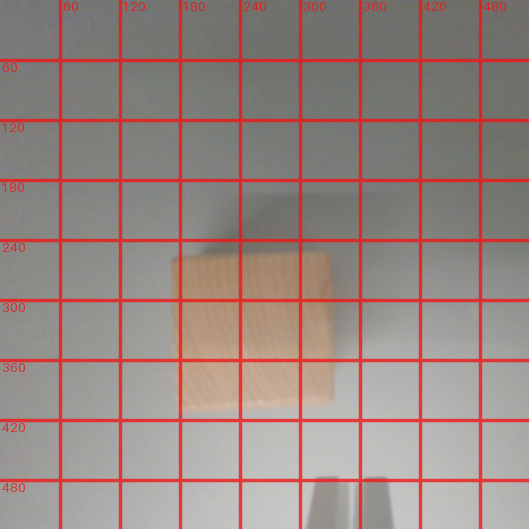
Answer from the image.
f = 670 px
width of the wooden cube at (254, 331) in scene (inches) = 1.7
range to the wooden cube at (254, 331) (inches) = 7.4
